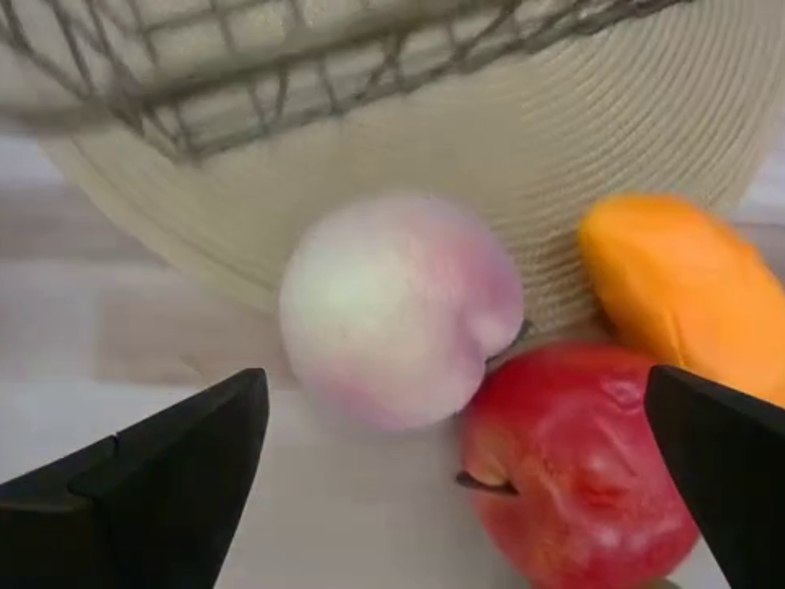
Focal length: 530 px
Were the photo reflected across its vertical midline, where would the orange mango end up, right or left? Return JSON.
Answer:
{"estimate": "left"}
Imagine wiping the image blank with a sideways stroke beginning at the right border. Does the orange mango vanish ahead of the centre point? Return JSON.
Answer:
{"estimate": "yes"}
